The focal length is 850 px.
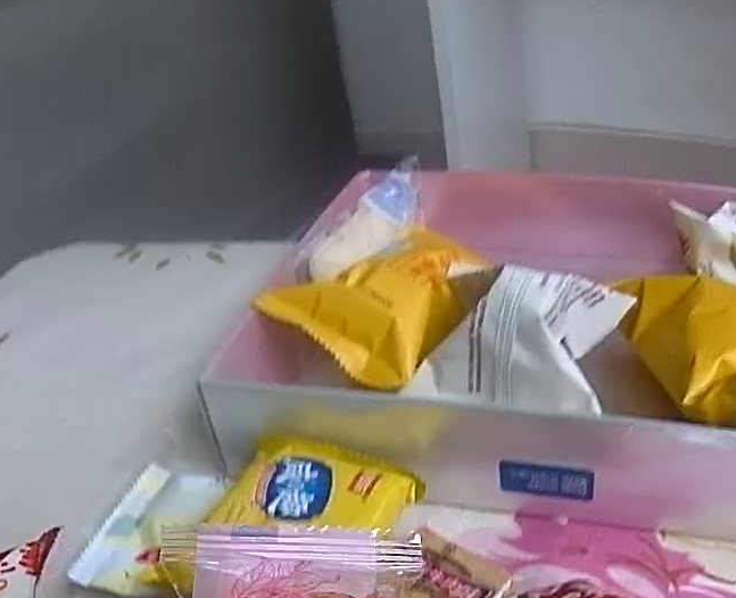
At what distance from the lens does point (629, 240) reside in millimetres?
419

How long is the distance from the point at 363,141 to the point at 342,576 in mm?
1199

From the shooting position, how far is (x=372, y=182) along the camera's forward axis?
1.473ft

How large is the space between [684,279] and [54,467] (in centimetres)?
27.0

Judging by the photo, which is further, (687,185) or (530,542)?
(687,185)

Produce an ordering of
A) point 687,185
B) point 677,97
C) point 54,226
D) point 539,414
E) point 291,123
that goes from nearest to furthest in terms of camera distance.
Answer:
1. point 539,414
2. point 687,185
3. point 54,226
4. point 291,123
5. point 677,97

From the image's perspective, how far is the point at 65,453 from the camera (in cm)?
34.8

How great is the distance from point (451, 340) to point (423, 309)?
0.078ft

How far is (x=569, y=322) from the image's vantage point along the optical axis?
312 millimetres

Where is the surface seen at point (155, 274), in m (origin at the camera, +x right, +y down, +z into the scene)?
(-0.120, -0.016, 0.475)

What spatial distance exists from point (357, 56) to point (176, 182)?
48.0cm

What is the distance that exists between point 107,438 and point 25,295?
6.94 inches

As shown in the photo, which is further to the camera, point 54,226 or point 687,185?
point 54,226

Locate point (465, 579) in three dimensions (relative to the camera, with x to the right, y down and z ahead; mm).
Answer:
(29, 80, 236)

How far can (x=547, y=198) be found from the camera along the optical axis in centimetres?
42.5

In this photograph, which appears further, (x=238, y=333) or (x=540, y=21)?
(x=540, y=21)

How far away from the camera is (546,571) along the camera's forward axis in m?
0.26

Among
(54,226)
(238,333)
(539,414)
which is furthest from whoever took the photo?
(54,226)

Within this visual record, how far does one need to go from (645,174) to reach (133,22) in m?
0.78

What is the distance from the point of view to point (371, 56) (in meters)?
1.23

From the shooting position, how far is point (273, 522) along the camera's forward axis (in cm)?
24.2

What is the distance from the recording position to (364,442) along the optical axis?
28.5 centimetres

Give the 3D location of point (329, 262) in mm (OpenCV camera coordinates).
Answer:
(-17, -16, 373)
